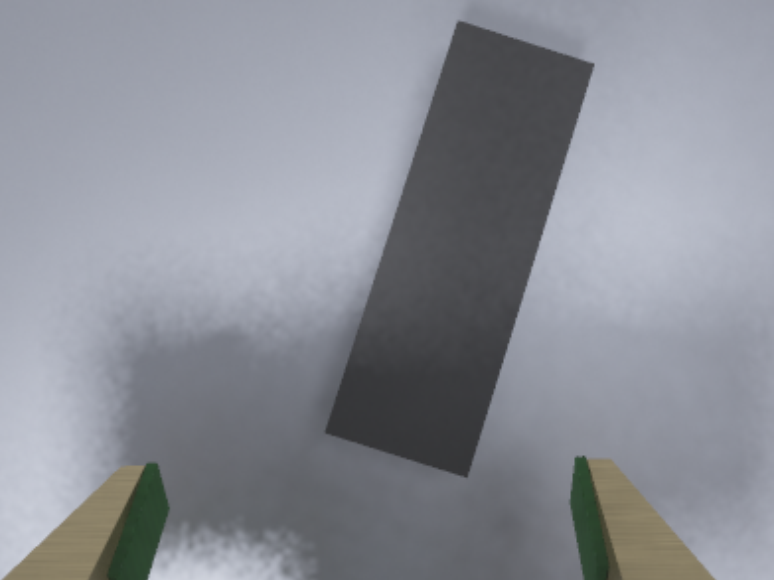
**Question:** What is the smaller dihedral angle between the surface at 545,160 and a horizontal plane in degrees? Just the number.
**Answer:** 0

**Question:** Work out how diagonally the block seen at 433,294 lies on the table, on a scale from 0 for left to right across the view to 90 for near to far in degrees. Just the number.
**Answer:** 72

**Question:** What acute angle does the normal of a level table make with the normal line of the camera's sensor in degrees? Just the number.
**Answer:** 2

